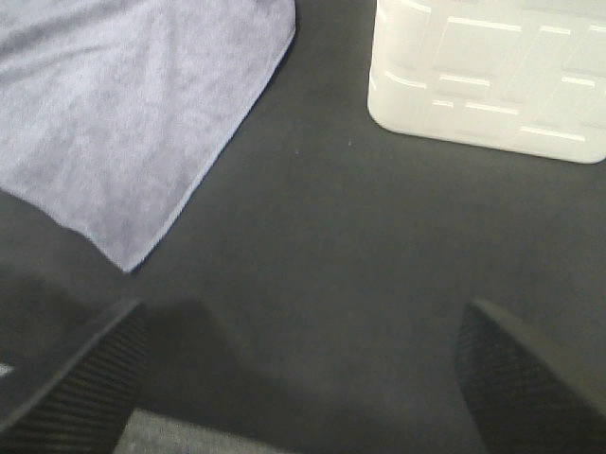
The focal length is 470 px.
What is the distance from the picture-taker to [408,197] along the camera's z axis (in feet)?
1.281

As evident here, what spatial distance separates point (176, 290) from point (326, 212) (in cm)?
13.0

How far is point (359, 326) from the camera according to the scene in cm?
33.5

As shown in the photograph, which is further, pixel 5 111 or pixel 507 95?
pixel 5 111

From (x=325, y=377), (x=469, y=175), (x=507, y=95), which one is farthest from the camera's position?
(x=469, y=175)

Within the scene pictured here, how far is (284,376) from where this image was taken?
317 mm

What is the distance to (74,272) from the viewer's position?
353 millimetres

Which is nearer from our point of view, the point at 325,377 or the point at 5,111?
the point at 325,377

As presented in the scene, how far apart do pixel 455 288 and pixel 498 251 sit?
49 millimetres

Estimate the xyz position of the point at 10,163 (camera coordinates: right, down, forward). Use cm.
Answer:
(-24.4, -4.0, 40.0)

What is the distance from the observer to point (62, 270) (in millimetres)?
354

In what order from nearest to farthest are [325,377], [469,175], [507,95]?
[325,377] → [507,95] → [469,175]

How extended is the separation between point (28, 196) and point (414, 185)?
1.030 feet

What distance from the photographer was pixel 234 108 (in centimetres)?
43.7

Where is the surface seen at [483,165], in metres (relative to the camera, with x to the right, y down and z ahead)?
(0.154, -0.039, 0.408)

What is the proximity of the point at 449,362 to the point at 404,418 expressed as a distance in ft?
0.160

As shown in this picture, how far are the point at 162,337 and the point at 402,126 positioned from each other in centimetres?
25.9

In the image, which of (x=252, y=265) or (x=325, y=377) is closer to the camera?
(x=325, y=377)

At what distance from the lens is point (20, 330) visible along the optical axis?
0.333 metres

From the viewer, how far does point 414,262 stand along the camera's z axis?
36.1 cm

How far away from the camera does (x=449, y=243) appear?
369mm

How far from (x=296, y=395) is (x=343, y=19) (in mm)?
378

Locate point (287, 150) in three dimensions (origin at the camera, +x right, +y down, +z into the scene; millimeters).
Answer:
(-14, -52, 414)
